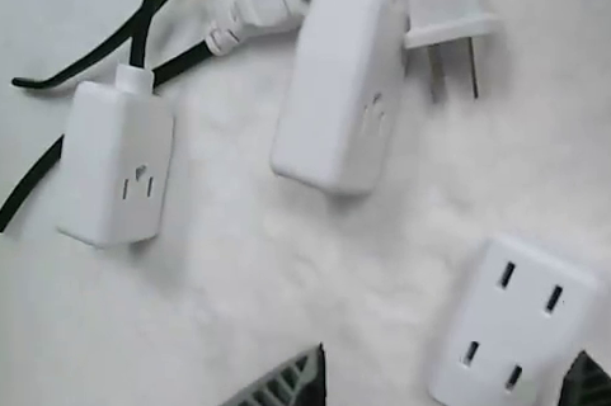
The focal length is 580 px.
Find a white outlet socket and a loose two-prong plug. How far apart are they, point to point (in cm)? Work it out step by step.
White outlet socket: at (512, 334), depth ≈ 14.5 cm
Loose two-prong plug: at (449, 17), depth ≈ 13.7 cm
Gap across the image ≈ 7.8 cm
Depth gap = 14.5 − 13.7 = 0.8 cm
Distance = √(gap across the image² + depth gap²) = √(7.8² + 0.8²) = 7.8 cm
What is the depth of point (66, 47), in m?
0.18
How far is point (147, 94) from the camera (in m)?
0.17
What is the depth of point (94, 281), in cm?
19.4
